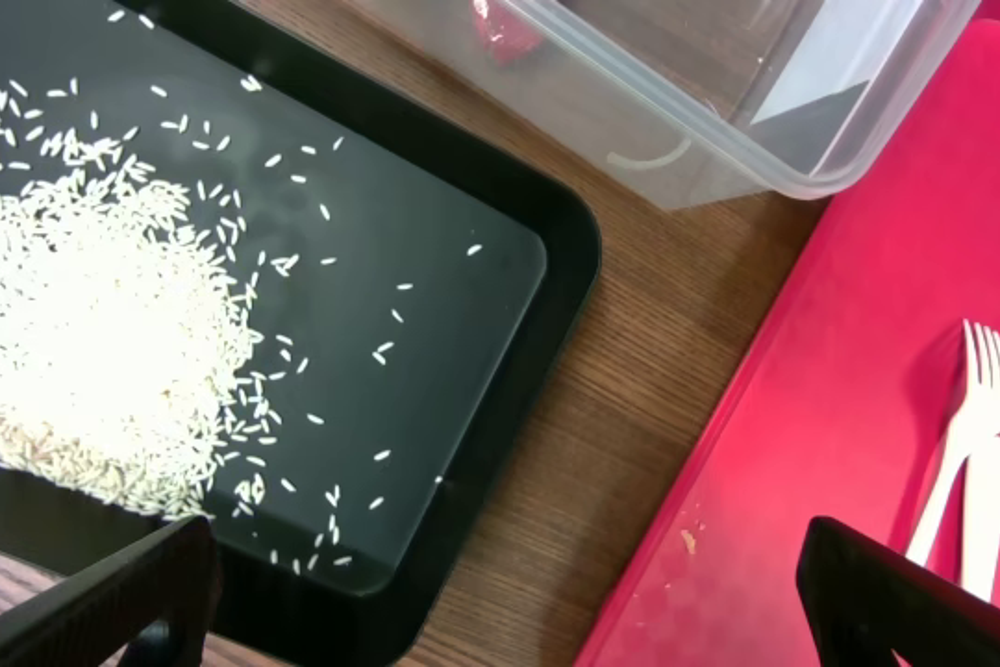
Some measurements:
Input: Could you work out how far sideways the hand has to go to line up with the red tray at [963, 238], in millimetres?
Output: 213 mm to the right.
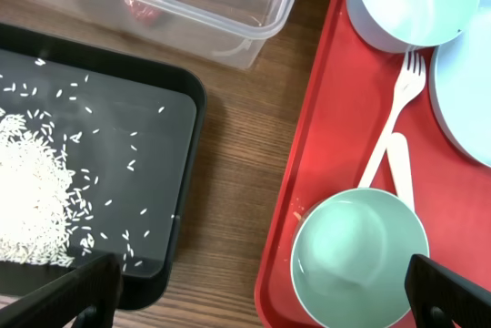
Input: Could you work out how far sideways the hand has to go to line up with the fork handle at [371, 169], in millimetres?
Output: 103 mm to the right.
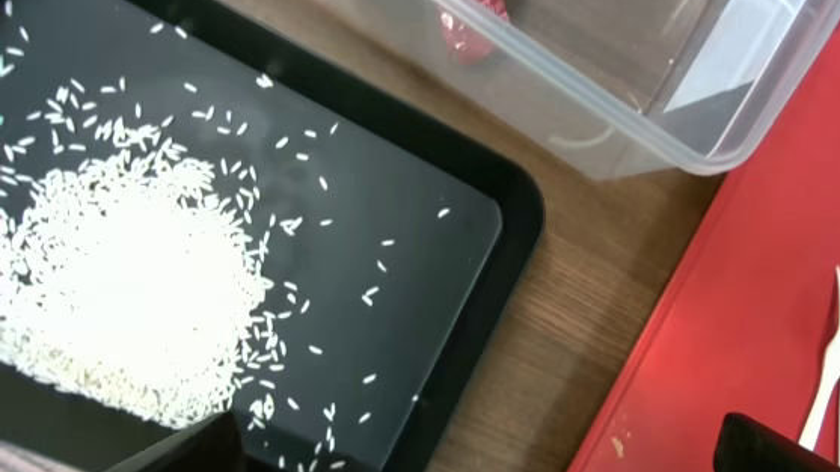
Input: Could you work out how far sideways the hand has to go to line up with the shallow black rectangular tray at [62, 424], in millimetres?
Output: 175 mm to the left.
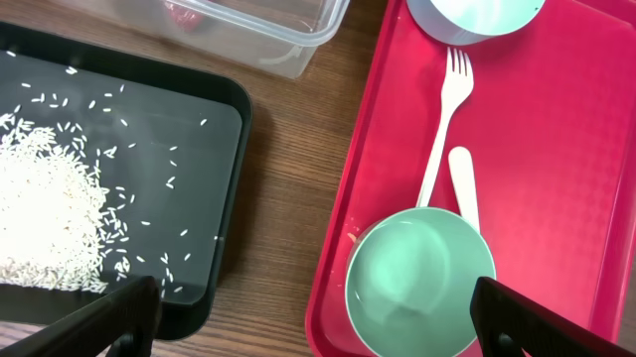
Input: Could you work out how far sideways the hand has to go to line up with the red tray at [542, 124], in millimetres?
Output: 219 mm to the right.
